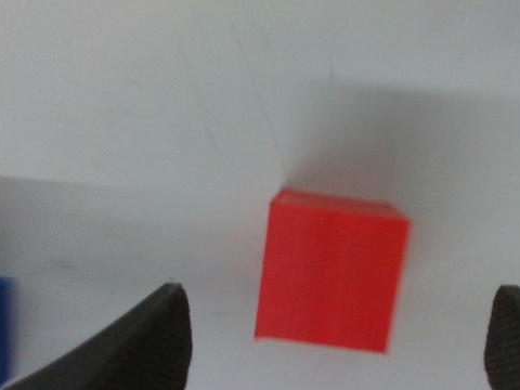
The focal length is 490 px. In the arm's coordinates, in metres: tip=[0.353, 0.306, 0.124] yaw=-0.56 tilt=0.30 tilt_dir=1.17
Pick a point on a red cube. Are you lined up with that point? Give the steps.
Red cube: at (335, 250)
Going straight down, the gripper lands at: (336, 275)
Offset right in the picture ≈ -0.001 m
Offset up in the picture ≈ 0.009 m
Picture right, in the arm's axes = (cos(yaw), sin(yaw)) = (cos(-0.56), sin(-0.56)) = (0.847, -0.531)
Picture up, in the arm's axes = (-sin(yaw), cos(yaw)) = (0.531, 0.847)
Move = offset right × picture right + offset up × picture up = -0.001 × (0.847, -0.531) + 0.009 × (0.531, 0.847) = (0.004, 0.008) m
Goal = tip + move = (0.353, 0.306) + (0.004, 0.008) = (0.357, 0.314) m
Length of the move = √(0.004² + 0.008²) = 0.009 m
Lined up (within 0.02 m)? 0.009 < 0.02, so yes
